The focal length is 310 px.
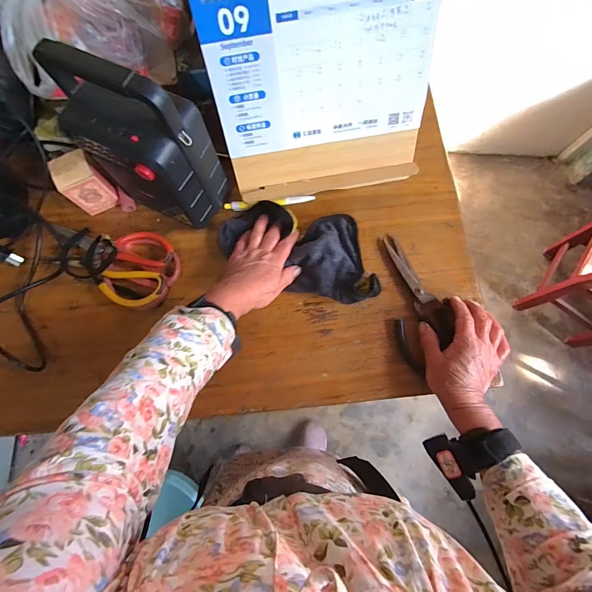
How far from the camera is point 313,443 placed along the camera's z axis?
106.6 cm

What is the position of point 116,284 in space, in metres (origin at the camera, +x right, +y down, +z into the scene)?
(-0.258, -0.017, 0.449)

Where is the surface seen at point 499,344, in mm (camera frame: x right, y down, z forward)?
(259, 61, 396)

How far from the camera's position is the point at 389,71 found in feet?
1.221

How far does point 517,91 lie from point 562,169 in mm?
476

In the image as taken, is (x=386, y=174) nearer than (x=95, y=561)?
No

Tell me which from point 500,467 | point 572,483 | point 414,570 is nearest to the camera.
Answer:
point 414,570

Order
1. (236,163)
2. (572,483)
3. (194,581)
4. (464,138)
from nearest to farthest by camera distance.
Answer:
1. (194,581)
2. (236,163)
3. (572,483)
4. (464,138)

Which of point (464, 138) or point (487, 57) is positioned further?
point (464, 138)

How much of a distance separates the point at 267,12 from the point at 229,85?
0.260 feet

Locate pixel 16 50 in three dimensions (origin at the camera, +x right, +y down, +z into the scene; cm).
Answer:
(-30.7, -26.9, 34.2)

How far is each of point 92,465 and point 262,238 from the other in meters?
0.316

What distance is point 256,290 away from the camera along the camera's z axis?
0.380 meters

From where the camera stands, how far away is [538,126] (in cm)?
123.2

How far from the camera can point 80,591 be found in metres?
0.149

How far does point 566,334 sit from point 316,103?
1.370 m

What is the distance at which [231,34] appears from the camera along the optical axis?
332 millimetres

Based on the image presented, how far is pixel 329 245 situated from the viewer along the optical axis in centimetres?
43.4

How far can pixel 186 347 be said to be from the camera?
283 millimetres

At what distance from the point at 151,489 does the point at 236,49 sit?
431mm

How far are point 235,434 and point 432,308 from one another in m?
0.892

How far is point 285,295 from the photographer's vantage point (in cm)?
44.5

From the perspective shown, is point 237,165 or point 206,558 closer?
point 206,558
